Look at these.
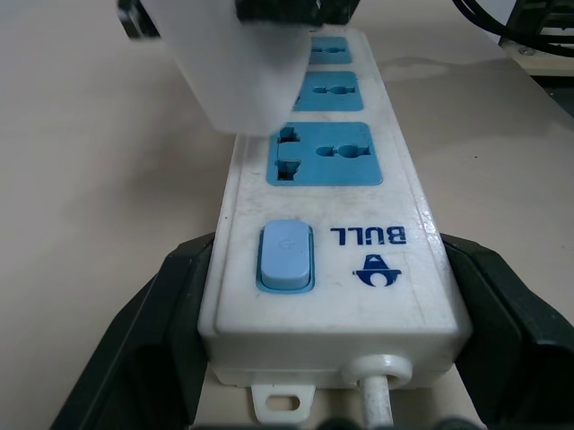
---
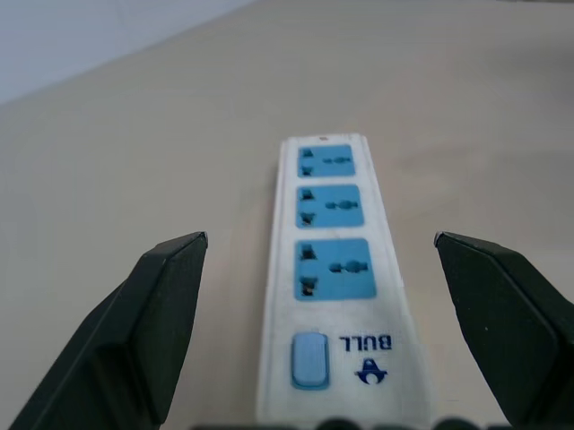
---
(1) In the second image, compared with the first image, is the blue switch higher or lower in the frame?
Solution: lower
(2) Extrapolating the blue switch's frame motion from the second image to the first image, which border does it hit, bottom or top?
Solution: top
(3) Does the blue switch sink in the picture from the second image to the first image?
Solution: no
